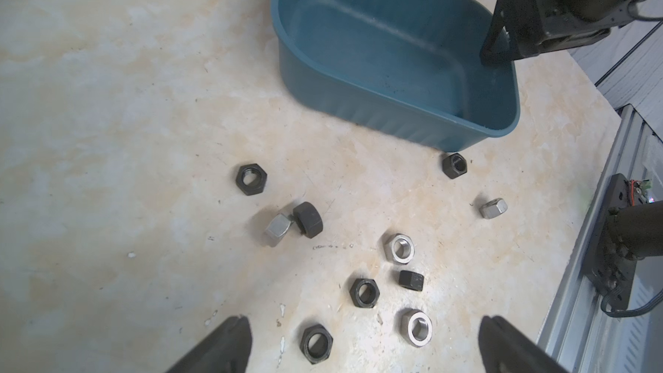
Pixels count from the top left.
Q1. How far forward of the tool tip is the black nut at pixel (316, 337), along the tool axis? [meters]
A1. 0.051 m

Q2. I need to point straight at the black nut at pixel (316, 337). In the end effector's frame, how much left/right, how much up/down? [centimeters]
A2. left 3.0 cm, down 8.9 cm

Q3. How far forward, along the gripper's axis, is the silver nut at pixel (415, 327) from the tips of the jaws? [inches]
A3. 2.8 in

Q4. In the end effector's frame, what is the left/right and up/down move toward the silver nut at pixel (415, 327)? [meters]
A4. right 0.049 m, down 0.108 m

